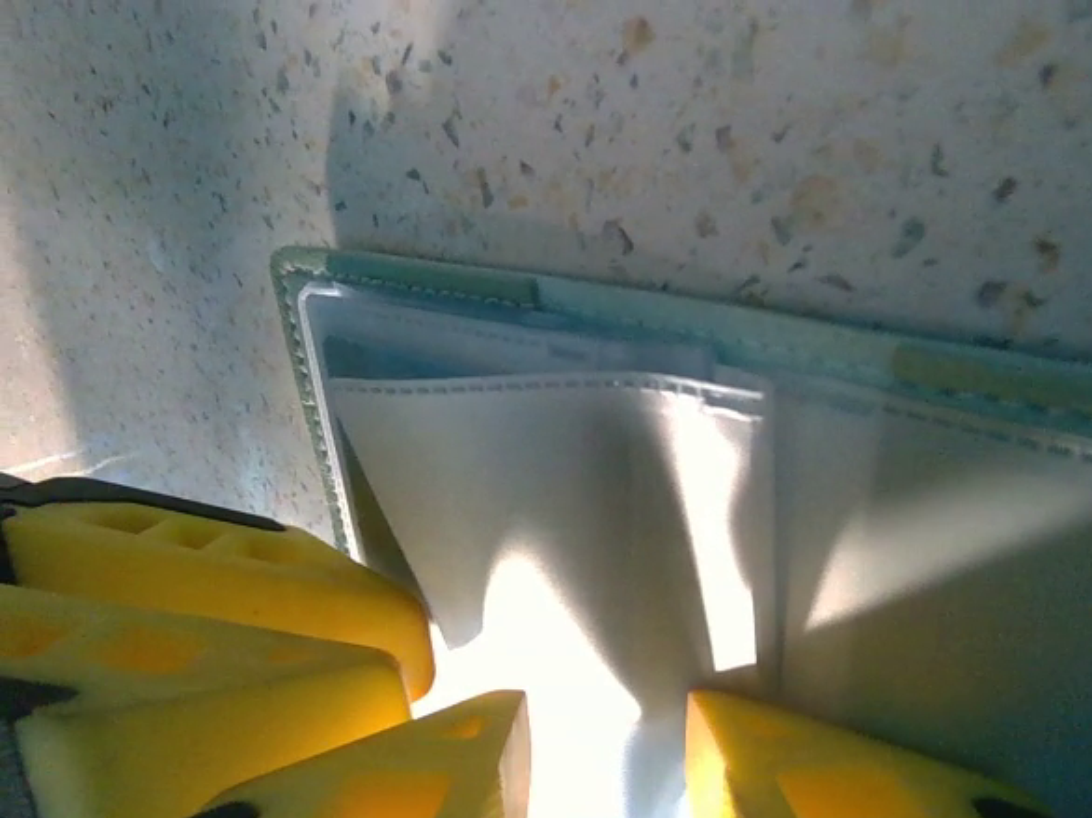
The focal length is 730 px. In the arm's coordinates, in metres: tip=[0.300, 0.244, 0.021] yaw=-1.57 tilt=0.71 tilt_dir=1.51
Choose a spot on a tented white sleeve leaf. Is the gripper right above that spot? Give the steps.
Tented white sleeve leaf: at (597, 504)
Where the gripper would land: (634, 703)
Error right in the picture ≈ -0.004 m
Error up in the picture ≈ 0.030 m
Picture right, in the arm's axes = (cos(yaw), sin(yaw)) = (cos(-1.57), sin(-1.57)) = (0.001, -1.000)
Picture up, in the arm's axes = (-sin(yaw), cos(yaw)) = (1.000, 0.001)
Move = error right × picture right + error up × picture up = -0.004 × (0.001, -1.000) + 0.030 × (1.000, 0.001) = (0.030, 0.004) m
Goal = tip + move = (0.300, 0.244) + (0.030, 0.004) = (0.330, 0.248) m
Distance to move = √(0.030² + 0.004²) = 0.030 m
Lined up (within 0.02 m)? 0.030 ≥ 0.02, so no
